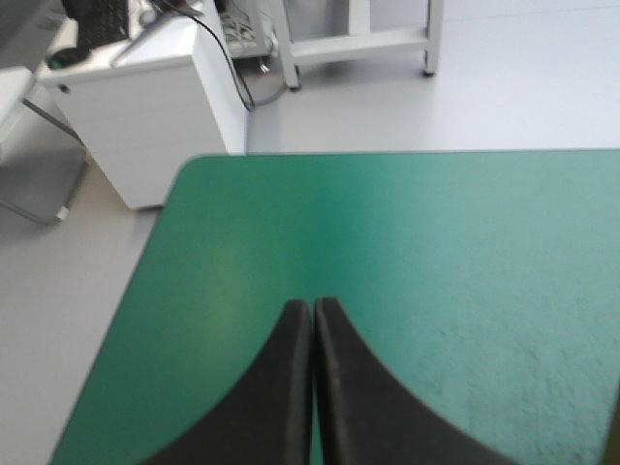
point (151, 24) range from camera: 1.444 meters
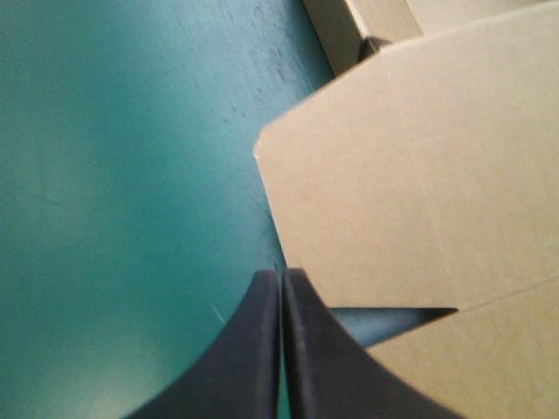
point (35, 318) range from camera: 0.336 meters
